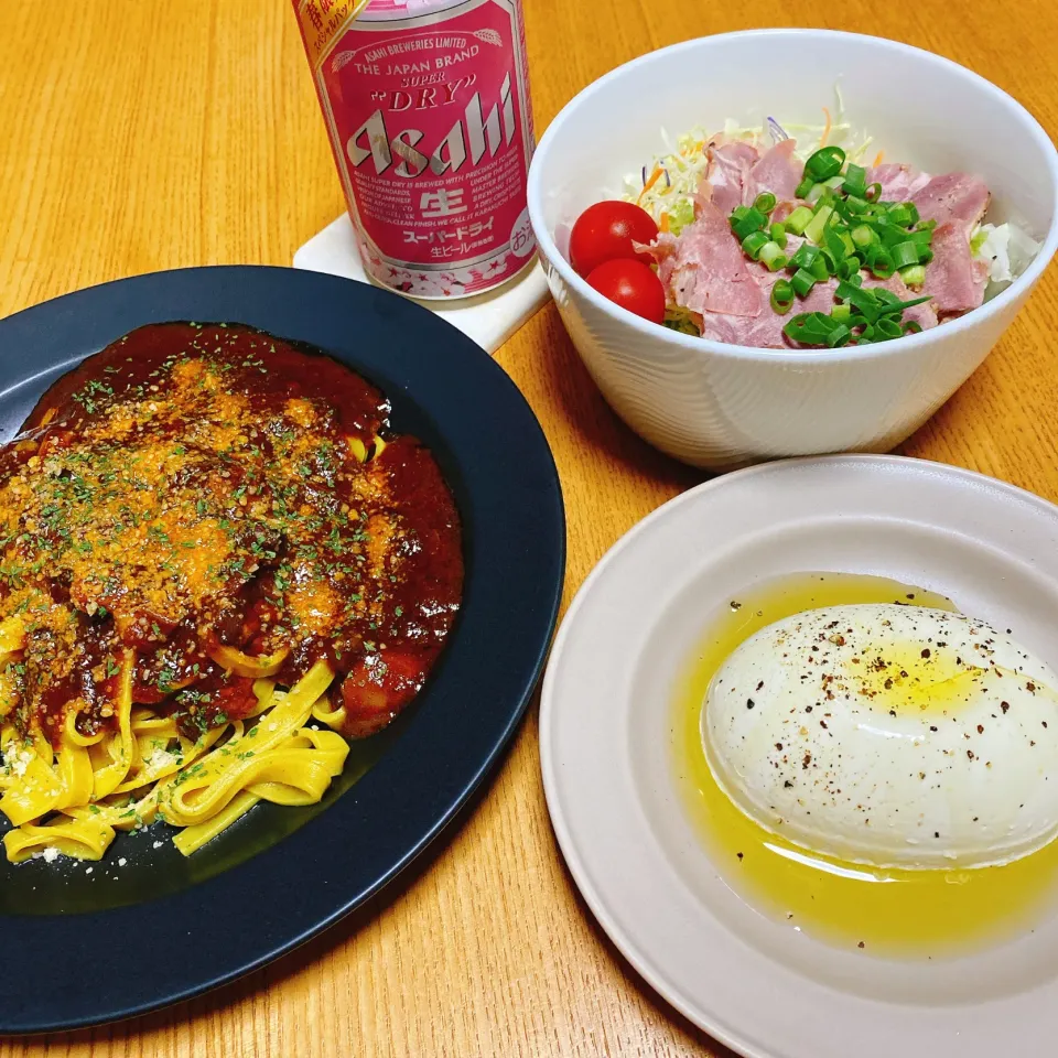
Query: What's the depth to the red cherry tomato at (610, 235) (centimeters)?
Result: roughly 45cm
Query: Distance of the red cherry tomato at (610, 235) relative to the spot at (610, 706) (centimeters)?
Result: roughly 16cm
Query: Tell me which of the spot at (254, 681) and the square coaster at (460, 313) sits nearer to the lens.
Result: the spot at (254, 681)
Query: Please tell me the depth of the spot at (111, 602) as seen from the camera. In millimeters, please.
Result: roughly 403mm
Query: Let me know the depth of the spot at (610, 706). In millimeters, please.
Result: roughly 389mm
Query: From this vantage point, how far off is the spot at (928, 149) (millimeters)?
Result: roughly 466mm
